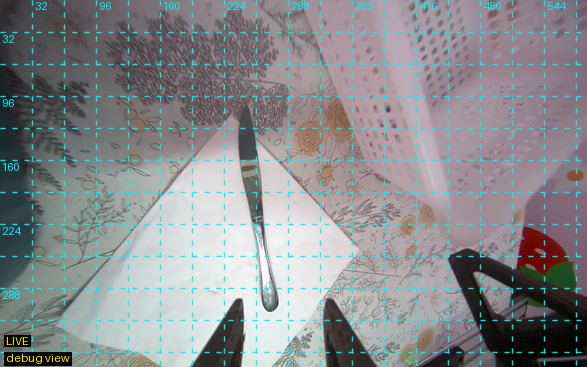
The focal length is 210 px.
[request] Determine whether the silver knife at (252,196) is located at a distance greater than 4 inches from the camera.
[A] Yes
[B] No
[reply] [A]
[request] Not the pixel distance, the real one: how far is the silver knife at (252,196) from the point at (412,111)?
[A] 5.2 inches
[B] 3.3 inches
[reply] [A]
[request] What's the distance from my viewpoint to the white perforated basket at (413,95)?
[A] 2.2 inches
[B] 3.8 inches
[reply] [B]
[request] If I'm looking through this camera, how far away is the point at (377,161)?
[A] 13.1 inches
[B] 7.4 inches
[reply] [B]
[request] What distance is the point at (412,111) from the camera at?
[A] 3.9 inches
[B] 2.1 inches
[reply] [A]
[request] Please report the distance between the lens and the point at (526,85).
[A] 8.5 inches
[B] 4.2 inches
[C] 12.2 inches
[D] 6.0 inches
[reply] [A]
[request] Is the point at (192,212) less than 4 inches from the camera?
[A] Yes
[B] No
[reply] [B]
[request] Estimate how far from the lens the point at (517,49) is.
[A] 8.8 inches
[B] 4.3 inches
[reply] [A]
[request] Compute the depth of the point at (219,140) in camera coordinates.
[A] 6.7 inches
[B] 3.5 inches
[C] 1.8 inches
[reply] [A]
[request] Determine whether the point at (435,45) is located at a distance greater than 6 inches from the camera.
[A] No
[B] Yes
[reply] [B]
